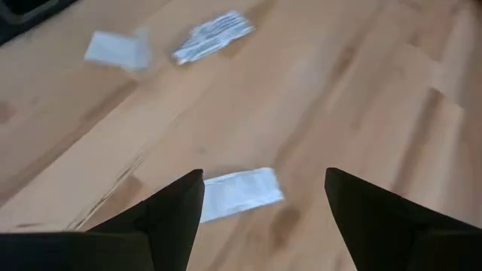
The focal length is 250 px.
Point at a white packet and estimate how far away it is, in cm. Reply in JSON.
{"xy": [239, 192], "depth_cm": 18.2}
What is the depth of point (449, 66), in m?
0.287
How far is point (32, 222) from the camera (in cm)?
14.9
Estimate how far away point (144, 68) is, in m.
0.201
